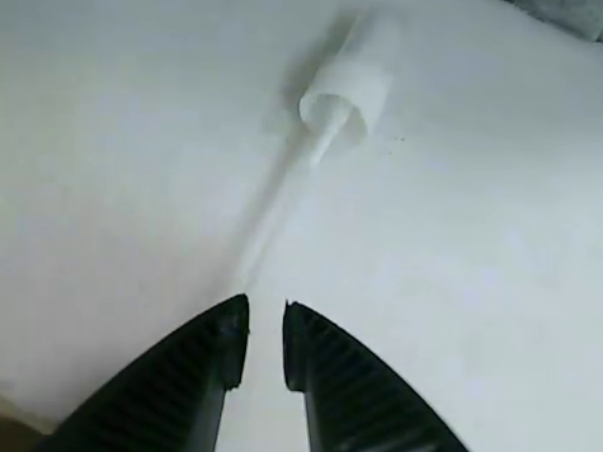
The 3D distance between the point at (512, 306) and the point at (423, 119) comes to 9.1 centimeters.
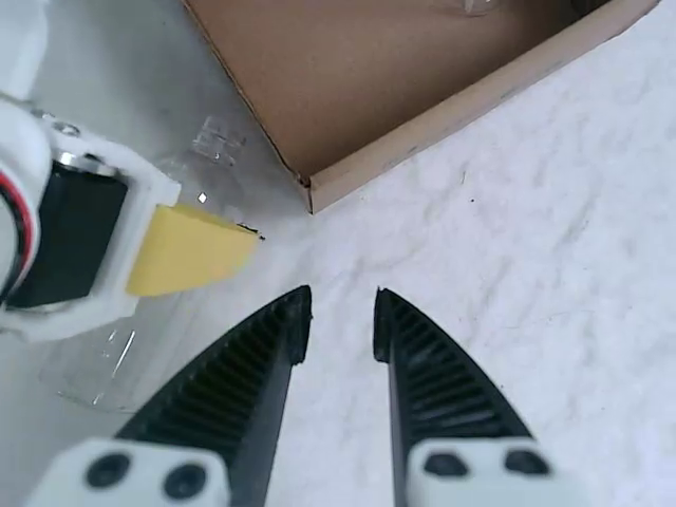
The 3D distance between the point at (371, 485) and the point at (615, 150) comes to 20.2 centimeters.
